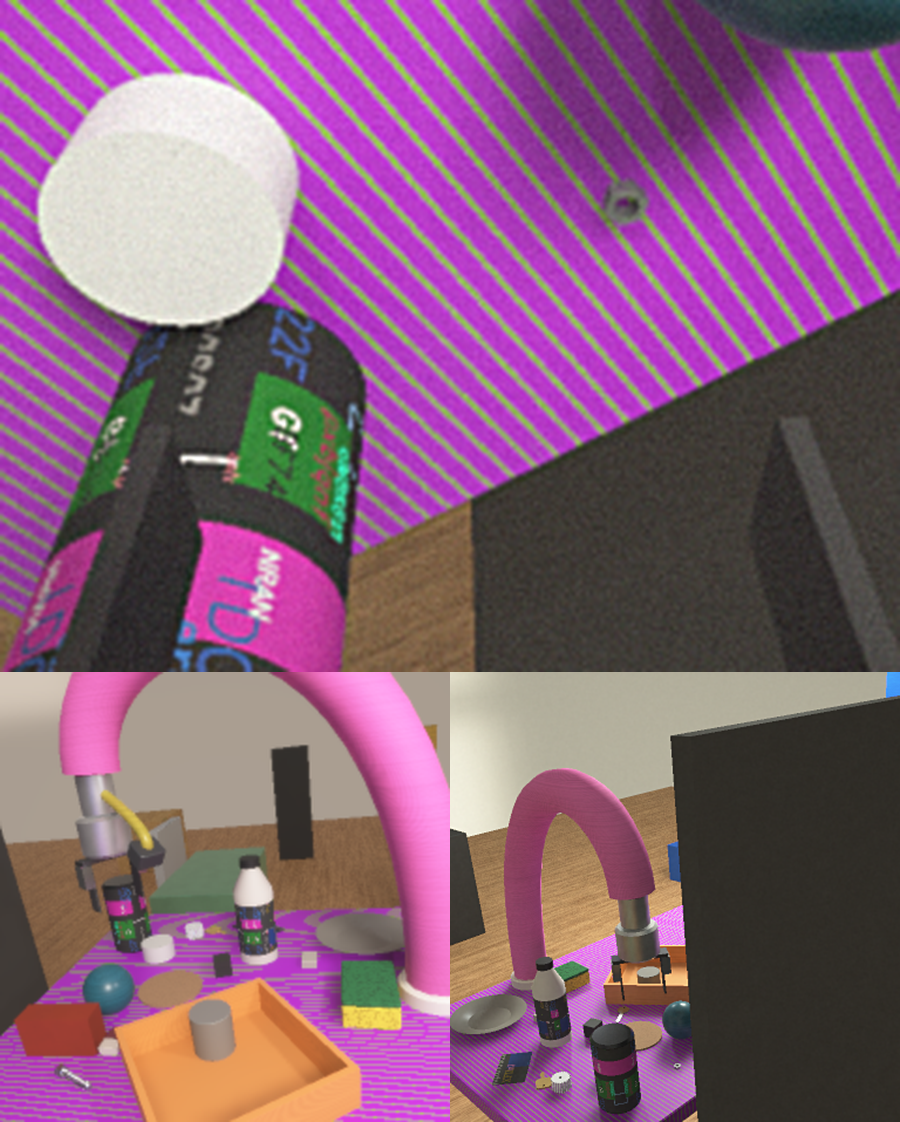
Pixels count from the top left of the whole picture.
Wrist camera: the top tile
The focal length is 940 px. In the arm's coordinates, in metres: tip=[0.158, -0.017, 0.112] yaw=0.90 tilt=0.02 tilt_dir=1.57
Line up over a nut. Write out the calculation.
Nut: at (626, 210)
Where the gripper would land: (461, 41)
Gap right in the image ≈ 0.040 m
Gap up in the image ≈ -0.046 m
Image right, in the arm's axes = (cos(yaw), sin(yaw)) = (cos(0.90), sin(0.90)) = (0.622, 0.783)
Image up, in the arm's axes = (-sin(yaw), cos(yaw)) = (-0.783, 0.622)
Move = gap right × image right + gap up × image up = 0.040 × (0.622, 0.783) + (-0.046) × (-0.783, 0.622) = (0.061, 0.003) m
New position = tip + move = (0.158, -0.017) + (0.061, 0.003) = (0.219, -0.014) m
Length of the move = √(0.061² + 0.003²) = 0.061 m
Already lined up (within 0.02 m)? 0.061 ≥ 0.02, so no
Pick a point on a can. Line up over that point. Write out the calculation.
Can: at (253, 589)
Where the gripper would land: (461, 41)
Gap right in the image ≈ -0.042 m
Gap up in the image ≈ -0.076 m
Image right, in the arm's axes = (cos(yaw), sin(yaw)) = (cos(0.90), sin(0.90)) = (0.622, 0.783)
Image up, in the arm's axes = (-sin(yaw), cos(yaw)) = (-0.783, 0.622)
Move = gap right × image right + gap up × image up = -0.042 × (0.622, 0.783) + (-0.076) × (-0.783, 0.622) = (0.033, -0.080) m
New position = tip + move = (0.158, -0.017) + (0.033, -0.080) = (0.191, -0.097) m
Length of the move = √(0.033² + (-0.080)²) = 0.087 m
Already lined up (within 0.02 m)? 0.087 ≥ 0.02, so no
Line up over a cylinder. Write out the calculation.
Cylinder: at (172, 200)
Where the gripper would land: (461, 41)
Gap right in the image ≈ -0.063 m
Gap up in the image ≈ -0.024 m
Image right, in the arm's axes = (cos(yaw), sin(yaw)) = (cos(0.90), sin(0.90)) = (0.622, 0.783)
Image up, in the arm's axes = (-sin(yaw), cos(yaw)) = (-0.783, 0.622)
Move = gap right × image right + gap up × image up = -0.063 × (0.622, 0.783) + (-0.024) × (-0.783, 0.622) = (-0.020, -0.064) m
New position = tip + move = (0.158, -0.017) + (-0.020, -0.064) = (0.138, -0.081) m
Length of the move = √((-0.020)² + (-0.064)²) = 0.067 m
Already lined up (within 0.02 m)? 0.067 ≥ 0.02, so no
